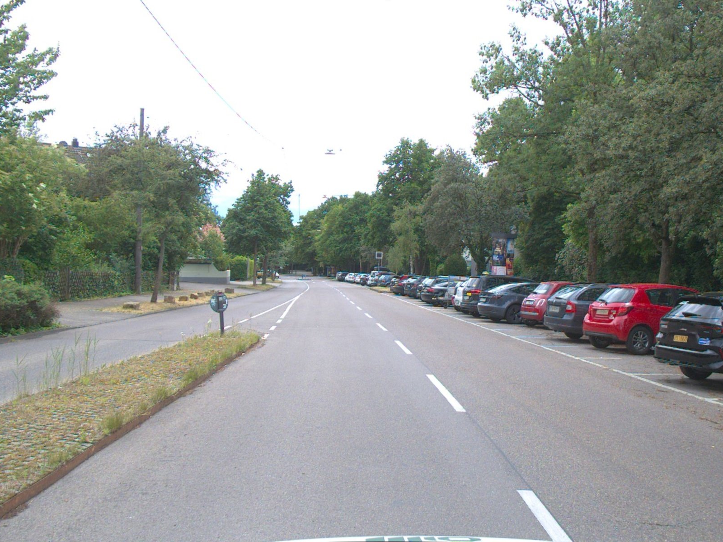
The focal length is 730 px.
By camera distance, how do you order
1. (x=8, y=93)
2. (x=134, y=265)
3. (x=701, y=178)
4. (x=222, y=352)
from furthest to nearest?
(x=134, y=265) > (x=701, y=178) > (x=8, y=93) > (x=222, y=352)

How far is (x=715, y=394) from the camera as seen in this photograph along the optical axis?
33.6 ft

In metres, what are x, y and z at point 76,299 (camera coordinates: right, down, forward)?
(-11.42, 1.08, 29.65)

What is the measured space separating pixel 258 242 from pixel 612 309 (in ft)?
166

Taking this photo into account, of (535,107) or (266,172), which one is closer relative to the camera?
(535,107)

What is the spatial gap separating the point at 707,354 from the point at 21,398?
9203mm

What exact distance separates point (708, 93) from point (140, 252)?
28.2m

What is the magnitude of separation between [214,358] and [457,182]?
3966cm

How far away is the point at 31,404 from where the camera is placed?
7.90 meters

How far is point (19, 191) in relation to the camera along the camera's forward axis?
24432 millimetres

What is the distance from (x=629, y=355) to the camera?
15.6 metres

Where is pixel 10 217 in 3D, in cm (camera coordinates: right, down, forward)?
(-1075, -156, 2271)

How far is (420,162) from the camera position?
7917cm

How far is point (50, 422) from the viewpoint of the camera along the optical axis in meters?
6.79

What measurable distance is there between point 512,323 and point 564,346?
25.4ft

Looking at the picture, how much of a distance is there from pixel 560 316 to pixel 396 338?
4449 millimetres

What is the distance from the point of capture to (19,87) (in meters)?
13.9

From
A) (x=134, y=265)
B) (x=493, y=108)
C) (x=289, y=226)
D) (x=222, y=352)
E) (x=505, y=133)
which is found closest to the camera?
(x=222, y=352)

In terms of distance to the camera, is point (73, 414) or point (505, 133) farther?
point (505, 133)

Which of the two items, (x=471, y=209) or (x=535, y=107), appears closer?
(x=535, y=107)

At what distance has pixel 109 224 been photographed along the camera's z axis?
36963 millimetres

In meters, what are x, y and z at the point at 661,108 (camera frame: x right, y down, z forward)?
(8.09, -4.18, 19.37)

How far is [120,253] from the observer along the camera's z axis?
37408 mm
